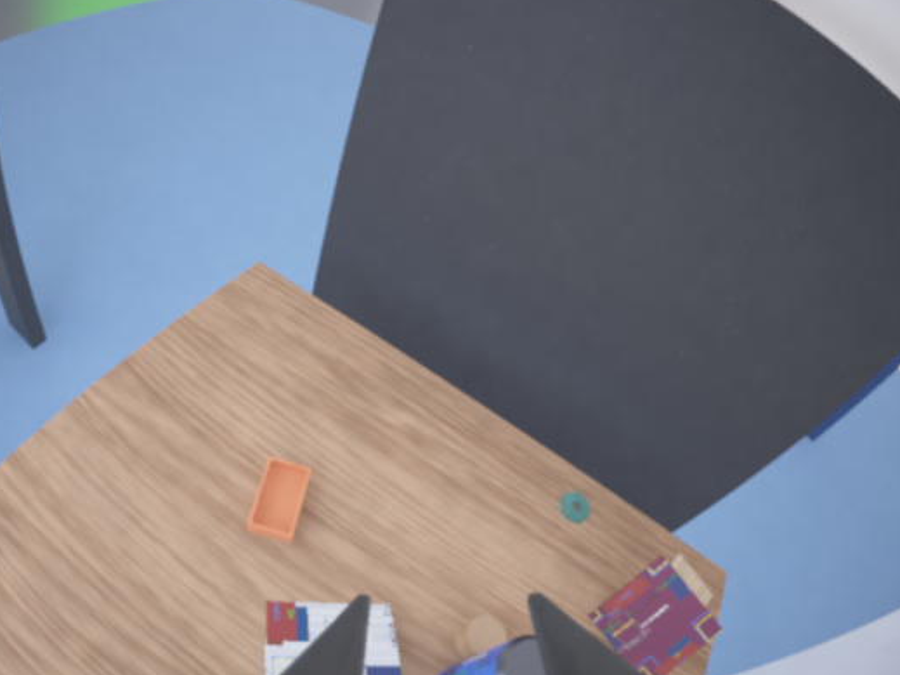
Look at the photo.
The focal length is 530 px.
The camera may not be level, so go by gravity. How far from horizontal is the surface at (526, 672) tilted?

0°

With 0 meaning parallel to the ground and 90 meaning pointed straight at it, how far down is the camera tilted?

42°

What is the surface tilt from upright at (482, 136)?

0°

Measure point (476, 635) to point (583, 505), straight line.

0.210 m

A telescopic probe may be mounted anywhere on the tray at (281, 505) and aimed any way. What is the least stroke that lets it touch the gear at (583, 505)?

0.268 m

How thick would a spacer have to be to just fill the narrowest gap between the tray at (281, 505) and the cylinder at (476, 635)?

0.169 m

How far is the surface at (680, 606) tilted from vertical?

42°

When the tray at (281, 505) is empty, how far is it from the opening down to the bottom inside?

0.010 m

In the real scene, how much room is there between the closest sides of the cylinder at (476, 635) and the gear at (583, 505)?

0.158 m

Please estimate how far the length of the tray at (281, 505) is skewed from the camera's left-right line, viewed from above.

85°

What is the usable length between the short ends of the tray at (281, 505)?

0.066 m

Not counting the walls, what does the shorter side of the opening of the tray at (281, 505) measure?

0.035 m

